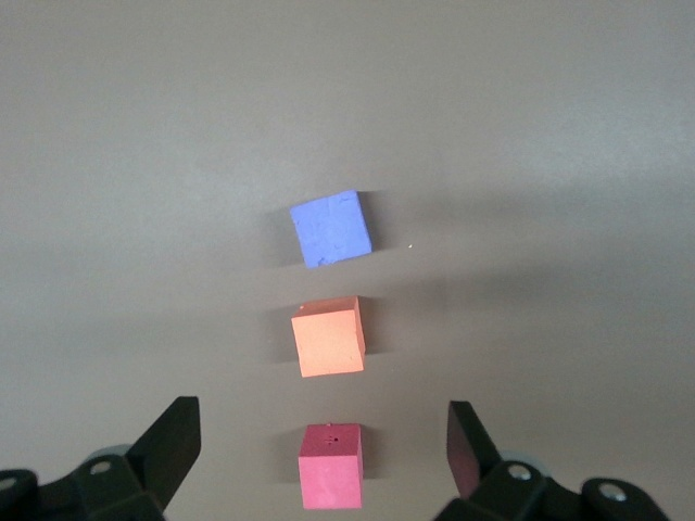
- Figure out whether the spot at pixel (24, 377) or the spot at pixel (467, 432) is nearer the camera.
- the spot at pixel (467, 432)
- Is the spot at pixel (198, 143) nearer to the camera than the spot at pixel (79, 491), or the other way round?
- the spot at pixel (79, 491)
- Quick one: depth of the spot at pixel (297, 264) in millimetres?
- 445 mm
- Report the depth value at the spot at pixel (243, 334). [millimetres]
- 460 mm
